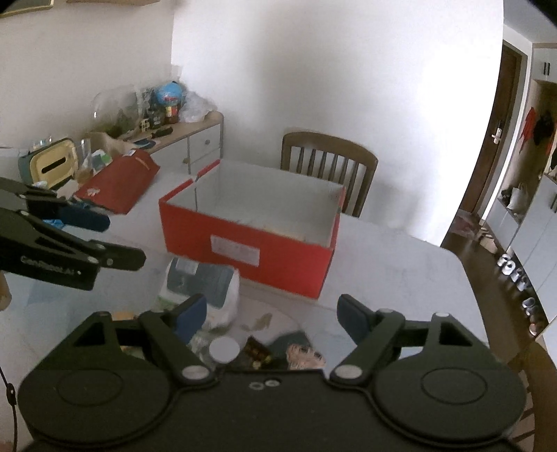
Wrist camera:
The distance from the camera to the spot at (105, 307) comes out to 33.5cm.
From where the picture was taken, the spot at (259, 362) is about 27.3cm away.
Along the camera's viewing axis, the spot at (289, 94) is 107.3cm out.
